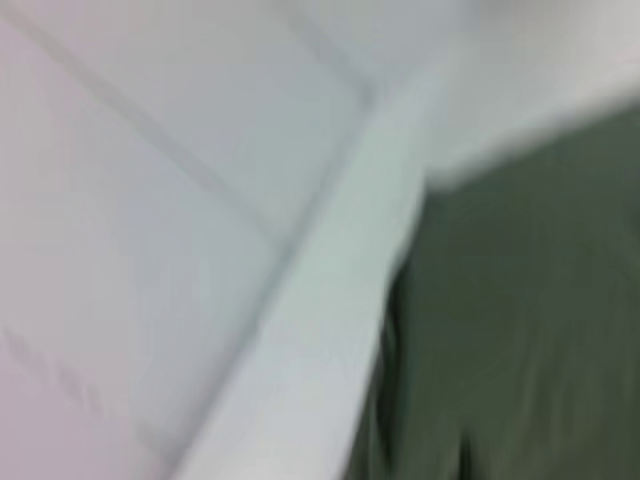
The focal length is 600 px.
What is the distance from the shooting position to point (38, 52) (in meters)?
1.020

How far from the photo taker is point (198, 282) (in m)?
1.107

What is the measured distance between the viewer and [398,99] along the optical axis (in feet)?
4.312

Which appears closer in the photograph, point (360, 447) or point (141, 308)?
point (360, 447)

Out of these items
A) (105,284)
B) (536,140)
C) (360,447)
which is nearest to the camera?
(360,447)

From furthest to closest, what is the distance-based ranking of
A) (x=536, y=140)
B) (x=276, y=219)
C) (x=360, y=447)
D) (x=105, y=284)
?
1. (x=276, y=219)
2. (x=105, y=284)
3. (x=536, y=140)
4. (x=360, y=447)

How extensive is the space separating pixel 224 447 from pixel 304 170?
576mm

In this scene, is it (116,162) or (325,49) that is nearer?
(116,162)

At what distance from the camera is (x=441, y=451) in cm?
50.7

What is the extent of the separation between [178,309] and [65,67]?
0.456 metres

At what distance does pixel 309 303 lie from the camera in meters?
1.012

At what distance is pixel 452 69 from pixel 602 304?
81.1cm

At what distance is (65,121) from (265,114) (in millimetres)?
377

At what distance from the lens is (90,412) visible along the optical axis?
0.990m

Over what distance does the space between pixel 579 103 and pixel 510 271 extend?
0.247 meters

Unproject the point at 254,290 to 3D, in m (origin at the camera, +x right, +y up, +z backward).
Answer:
(-0.136, -0.091, -1.157)

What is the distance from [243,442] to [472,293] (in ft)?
1.434

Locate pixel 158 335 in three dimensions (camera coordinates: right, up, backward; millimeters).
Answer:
(-291, -162, -1059)

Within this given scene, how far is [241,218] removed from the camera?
3.826 feet

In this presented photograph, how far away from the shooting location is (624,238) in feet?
1.624

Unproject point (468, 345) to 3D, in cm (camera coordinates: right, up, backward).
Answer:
(13.4, -9.7, -57.1)

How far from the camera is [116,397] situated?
1.011 m

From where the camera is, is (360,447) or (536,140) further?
(536,140)
